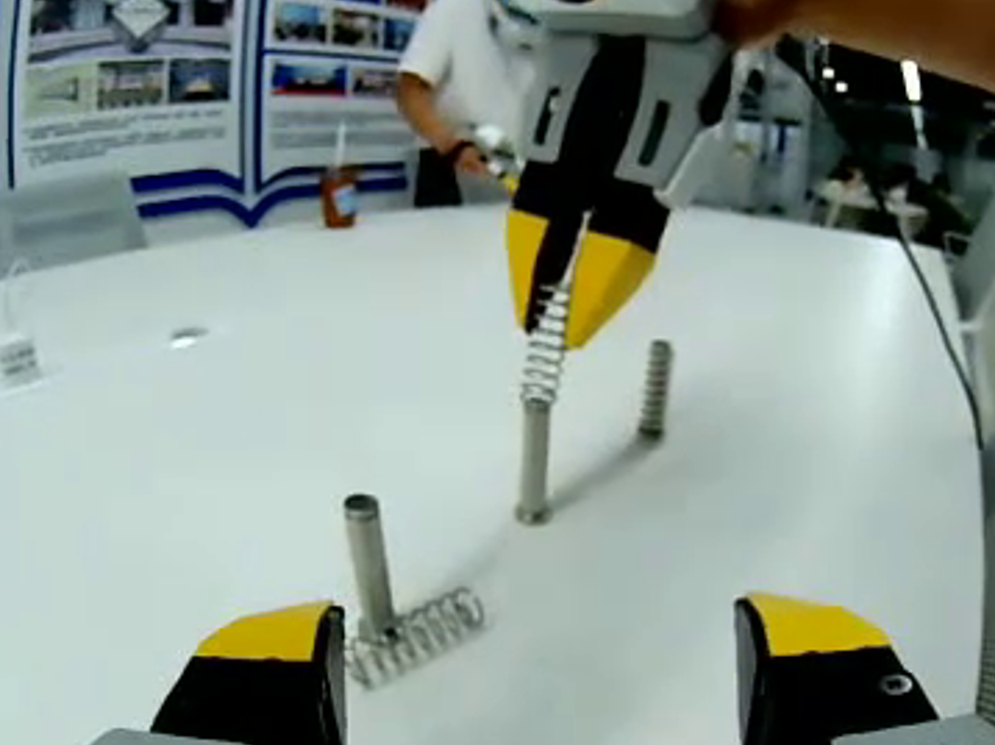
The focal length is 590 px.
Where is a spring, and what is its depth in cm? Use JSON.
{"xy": [543, 371], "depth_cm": 24.5}
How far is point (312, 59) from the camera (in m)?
2.141
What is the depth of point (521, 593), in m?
0.212
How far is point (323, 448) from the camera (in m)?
0.305
